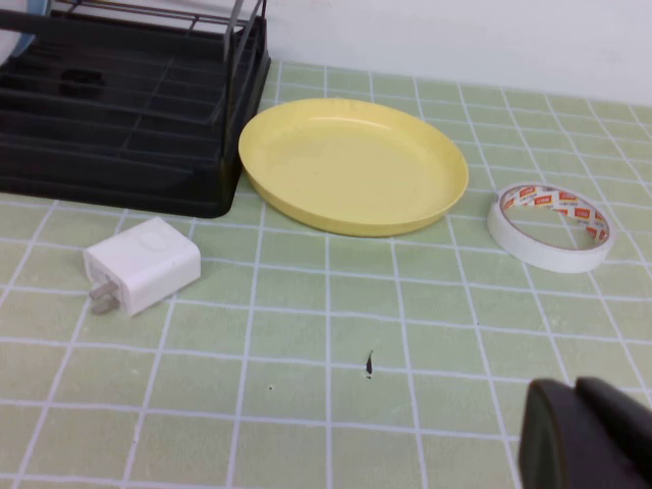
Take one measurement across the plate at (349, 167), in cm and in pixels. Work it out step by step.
True size ≈ 19.3 cm
Edge pixels: (239, 143), (463, 191)
Size in pixels = √((463 − 239)² + (191 − 143)²) = 229 px
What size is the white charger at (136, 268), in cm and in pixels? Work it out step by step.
True size ≈ 7.0 cm
Edge pixels: (92, 289), (193, 242)
Size in pixels = √((193 − 92)² + (289 − 242)²) = 111 px
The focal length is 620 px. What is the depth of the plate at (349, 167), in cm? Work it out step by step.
Depth = focal length × true size / size in pixels = 620 × 19.3 / 229 = 52.3 cm
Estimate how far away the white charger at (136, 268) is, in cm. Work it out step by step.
Depth = focal length × true size / size in pixels = 620 × 7.0 / 111 = 39.1 cm
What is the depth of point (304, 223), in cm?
48.4
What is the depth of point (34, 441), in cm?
31.6
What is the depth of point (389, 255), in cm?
46.9
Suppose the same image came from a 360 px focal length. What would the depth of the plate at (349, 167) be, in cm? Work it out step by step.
Depth = focal length × true size / size in pixels = 360 × 19.3 / 229 = 30.3 cm
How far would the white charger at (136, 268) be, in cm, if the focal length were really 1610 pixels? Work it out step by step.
Depth = focal length × true size / size in pixels = 1610 × 7.0 / 111 = 101.5 cm
